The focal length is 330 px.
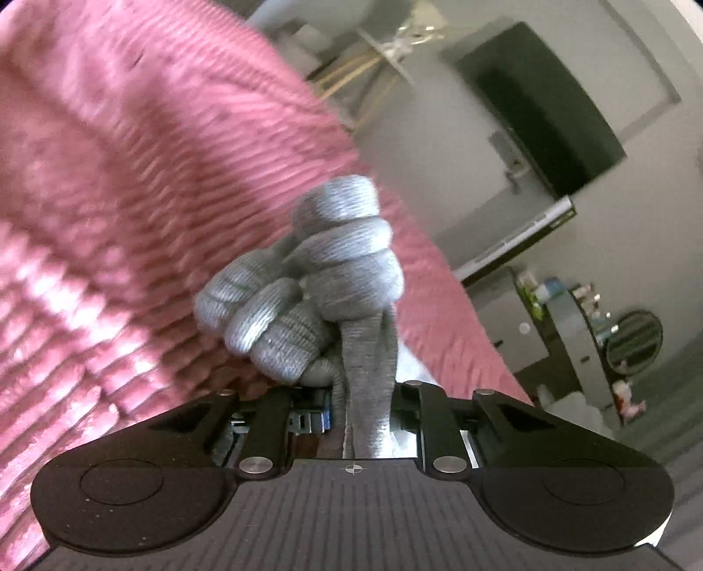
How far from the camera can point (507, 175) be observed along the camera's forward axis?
5.466ft

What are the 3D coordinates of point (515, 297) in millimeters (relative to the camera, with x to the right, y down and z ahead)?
(795, 39, 1447)

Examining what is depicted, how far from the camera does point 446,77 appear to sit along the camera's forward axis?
1.59 m

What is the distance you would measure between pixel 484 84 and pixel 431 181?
681 millimetres

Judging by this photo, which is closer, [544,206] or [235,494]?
[235,494]

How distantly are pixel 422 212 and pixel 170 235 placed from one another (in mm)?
1861

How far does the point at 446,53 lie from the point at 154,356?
6.899 ft

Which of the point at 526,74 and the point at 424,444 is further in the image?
the point at 526,74

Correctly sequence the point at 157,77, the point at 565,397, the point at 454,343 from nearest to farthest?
the point at 157,77 → the point at 454,343 → the point at 565,397

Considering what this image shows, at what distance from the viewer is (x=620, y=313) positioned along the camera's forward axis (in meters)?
1.52

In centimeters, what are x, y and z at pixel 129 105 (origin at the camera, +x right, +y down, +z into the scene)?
(-18.5, -15.5, 19.8)

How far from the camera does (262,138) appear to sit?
0.34 meters

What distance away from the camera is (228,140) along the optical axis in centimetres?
28.9

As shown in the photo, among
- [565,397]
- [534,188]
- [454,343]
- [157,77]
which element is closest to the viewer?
[157,77]

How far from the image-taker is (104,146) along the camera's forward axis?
17.3 cm

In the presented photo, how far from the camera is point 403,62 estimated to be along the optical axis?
1.62 m

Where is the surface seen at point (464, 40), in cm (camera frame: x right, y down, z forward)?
(67.9, -147.7, 145.1)

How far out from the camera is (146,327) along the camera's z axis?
0.15m

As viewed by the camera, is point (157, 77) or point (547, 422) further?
point (157, 77)

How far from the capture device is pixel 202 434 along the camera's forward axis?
68mm

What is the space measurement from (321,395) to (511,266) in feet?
6.11

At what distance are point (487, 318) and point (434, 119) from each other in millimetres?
1171

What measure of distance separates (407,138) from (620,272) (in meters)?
1.54
